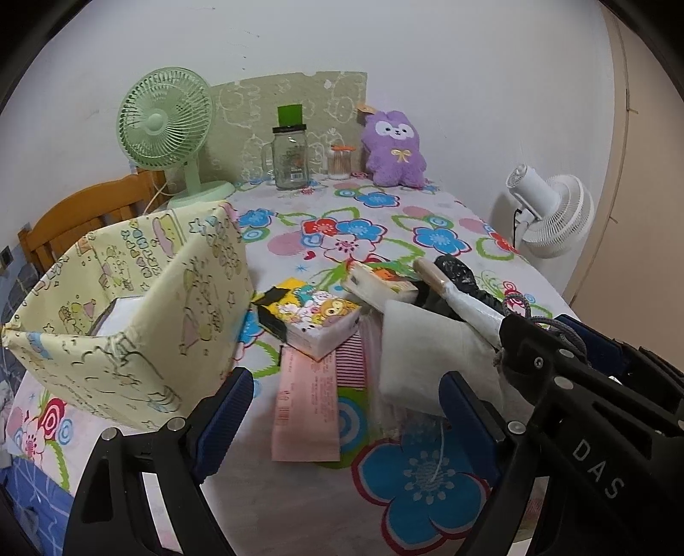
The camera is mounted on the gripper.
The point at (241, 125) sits 52.0 cm from the camera.
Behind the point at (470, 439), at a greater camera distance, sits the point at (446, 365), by 6.2 cm.
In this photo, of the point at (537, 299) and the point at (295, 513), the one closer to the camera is the point at (295, 513).
